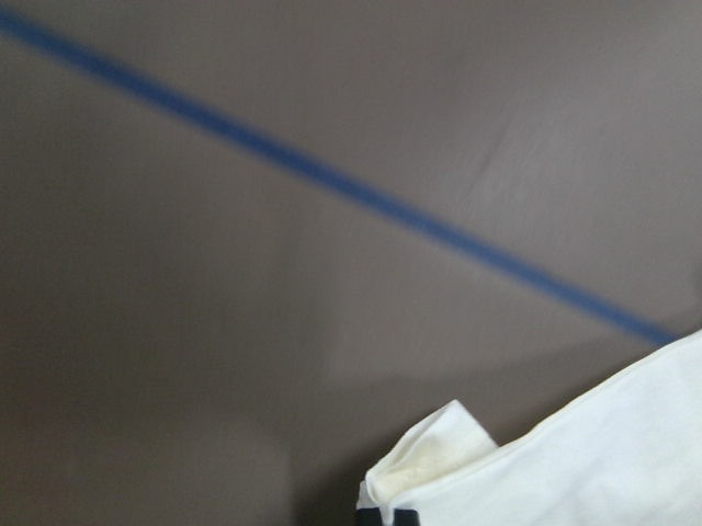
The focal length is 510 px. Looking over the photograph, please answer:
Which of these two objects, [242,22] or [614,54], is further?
[614,54]

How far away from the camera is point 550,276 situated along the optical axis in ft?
0.78

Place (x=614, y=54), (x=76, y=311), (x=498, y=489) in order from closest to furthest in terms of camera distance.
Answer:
(x=76, y=311) → (x=498, y=489) → (x=614, y=54)

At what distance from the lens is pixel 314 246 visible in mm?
210

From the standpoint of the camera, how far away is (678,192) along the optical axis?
265mm

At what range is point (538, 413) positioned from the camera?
0.22m

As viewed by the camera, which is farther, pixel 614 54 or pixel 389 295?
pixel 614 54

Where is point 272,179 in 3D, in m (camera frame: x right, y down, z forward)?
(-0.033, -0.036, 0.210)

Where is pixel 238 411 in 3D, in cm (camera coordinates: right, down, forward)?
(-4.3, 5.5, 19.3)

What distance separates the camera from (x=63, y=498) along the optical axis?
175 mm

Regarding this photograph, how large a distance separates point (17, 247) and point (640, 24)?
319 mm

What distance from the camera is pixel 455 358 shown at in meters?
0.22

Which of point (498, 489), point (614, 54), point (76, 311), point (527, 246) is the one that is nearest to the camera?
point (76, 311)

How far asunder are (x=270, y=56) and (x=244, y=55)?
0.01 meters

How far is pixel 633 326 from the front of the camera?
0.24 m

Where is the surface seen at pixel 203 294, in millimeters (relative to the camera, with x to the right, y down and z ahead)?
(-57, 11, 197)

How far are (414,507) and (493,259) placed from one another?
11.0 centimetres

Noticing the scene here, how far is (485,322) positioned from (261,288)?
99mm

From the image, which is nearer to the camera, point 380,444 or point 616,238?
point 380,444

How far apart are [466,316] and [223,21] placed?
16.3cm

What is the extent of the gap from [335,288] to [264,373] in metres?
0.04

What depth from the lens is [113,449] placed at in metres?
0.18

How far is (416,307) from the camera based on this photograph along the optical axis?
21.8 cm
